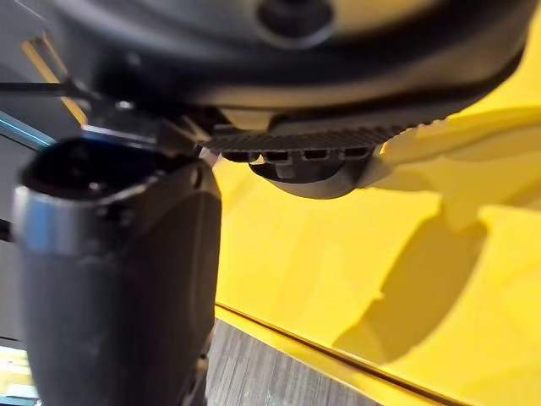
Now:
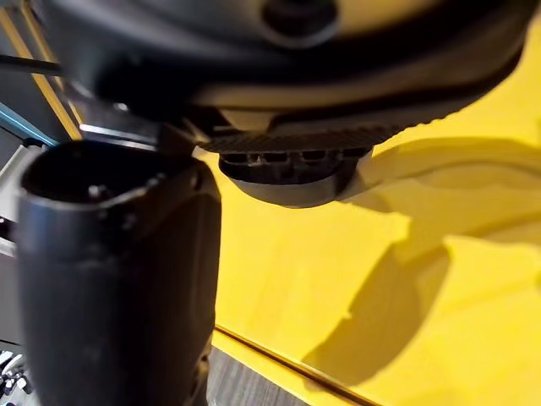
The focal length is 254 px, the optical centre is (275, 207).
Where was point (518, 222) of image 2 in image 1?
out of view
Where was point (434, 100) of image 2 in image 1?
on the gripper
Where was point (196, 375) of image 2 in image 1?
on the gripper
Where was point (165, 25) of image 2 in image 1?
on the gripper
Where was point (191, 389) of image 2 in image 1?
on the gripper
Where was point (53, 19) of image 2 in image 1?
on the gripper
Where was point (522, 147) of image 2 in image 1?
out of view
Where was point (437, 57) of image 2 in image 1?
on the gripper
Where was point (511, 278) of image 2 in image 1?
out of view
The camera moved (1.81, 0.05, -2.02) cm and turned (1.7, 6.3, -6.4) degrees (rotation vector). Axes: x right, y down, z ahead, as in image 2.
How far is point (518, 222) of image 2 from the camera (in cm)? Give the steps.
Same point in image 1: out of view, so can't triangulate
Estimated depth: about 13.9 cm
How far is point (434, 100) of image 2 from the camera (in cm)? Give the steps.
Same point in image 1: it moves with the camera, so can't triangulate
Estimated depth: about 5.4 cm
